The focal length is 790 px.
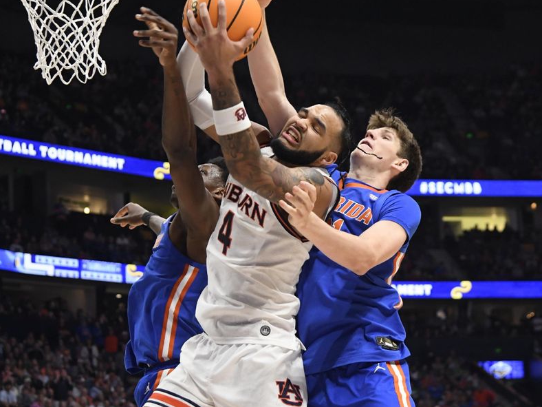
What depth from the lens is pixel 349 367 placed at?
11.3 feet

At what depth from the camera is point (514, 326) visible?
2190cm

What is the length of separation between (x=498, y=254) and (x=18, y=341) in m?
14.3

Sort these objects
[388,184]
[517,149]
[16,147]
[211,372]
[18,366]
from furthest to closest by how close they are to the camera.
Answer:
[517,149] > [16,147] > [18,366] > [388,184] > [211,372]

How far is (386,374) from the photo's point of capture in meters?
3.42

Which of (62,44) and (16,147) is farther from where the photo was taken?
(16,147)

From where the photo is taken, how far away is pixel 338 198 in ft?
11.4

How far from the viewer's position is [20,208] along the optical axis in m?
20.7

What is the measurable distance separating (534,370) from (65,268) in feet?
40.8

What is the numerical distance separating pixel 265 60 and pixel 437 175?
66.1 feet

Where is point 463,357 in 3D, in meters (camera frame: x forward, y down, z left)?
(20.72, 4.02, -5.04)

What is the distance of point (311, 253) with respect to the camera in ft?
11.7

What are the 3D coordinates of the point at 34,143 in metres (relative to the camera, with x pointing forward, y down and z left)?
(18.80, -1.42, 5.59)

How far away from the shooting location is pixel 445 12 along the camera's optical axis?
27.4 m

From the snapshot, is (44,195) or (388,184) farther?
(44,195)

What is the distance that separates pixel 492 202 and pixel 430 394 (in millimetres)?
9629

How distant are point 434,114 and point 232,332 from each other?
2348 centimetres

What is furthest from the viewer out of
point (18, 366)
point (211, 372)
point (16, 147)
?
point (16, 147)

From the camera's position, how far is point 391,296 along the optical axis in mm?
3607

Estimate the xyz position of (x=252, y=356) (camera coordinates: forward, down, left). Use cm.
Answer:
(324, 62, 8)

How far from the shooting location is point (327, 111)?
3.56 meters

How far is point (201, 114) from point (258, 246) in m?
0.76

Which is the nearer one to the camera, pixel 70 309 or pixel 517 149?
pixel 70 309
